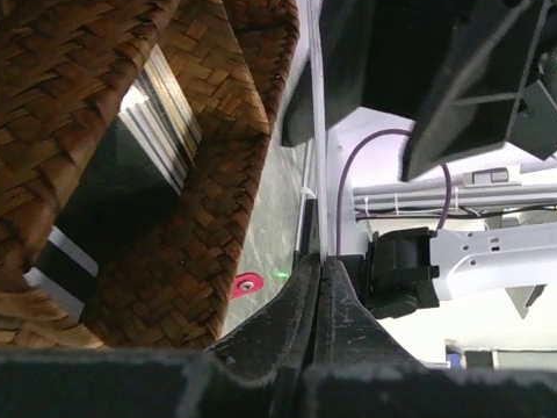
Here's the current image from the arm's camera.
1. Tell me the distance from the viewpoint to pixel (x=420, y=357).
Around 261 cm.
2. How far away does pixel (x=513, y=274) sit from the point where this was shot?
Looks like 47 cm.
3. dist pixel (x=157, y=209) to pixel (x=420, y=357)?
~263 cm
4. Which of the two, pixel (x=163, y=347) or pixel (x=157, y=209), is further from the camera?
Pixel (x=157, y=209), by depth.
